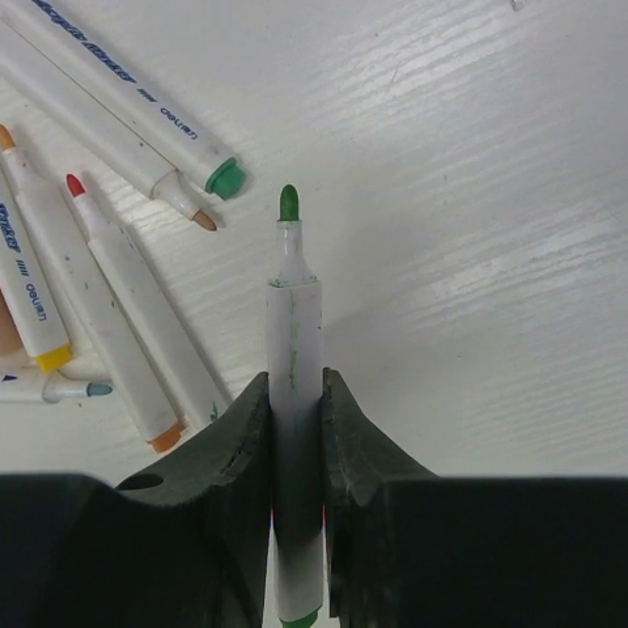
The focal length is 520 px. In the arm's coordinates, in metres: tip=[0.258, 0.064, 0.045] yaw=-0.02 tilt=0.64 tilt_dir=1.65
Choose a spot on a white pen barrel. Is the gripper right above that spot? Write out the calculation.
White pen barrel: at (293, 321)
Spot straight below the gripper: (299, 384)
Error right in the picture ≈ 0.003 m
Error up in the picture ≈ 0.026 m
Picture right, in the arm's axes = (cos(yaw), sin(yaw)) = (cos(-0.02), sin(-0.02)) = (1.000, -0.020)
Picture up, in the arm's axes = (-sin(yaw), cos(yaw)) = (0.020, 1.000)
Move = error right × picture right + error up × picture up = 0.003 × (1.000, -0.020) + 0.026 × (0.020, 1.000) = (0.004, 0.026) m
New position = tip + move = (0.258, 0.064) + (0.004, 0.026) = (0.262, 0.090) m
Distance to move = √(0.004² + 0.026²) = 0.026 m
Lined up (within 0.02 m)? 0.026 ≥ 0.02, so no
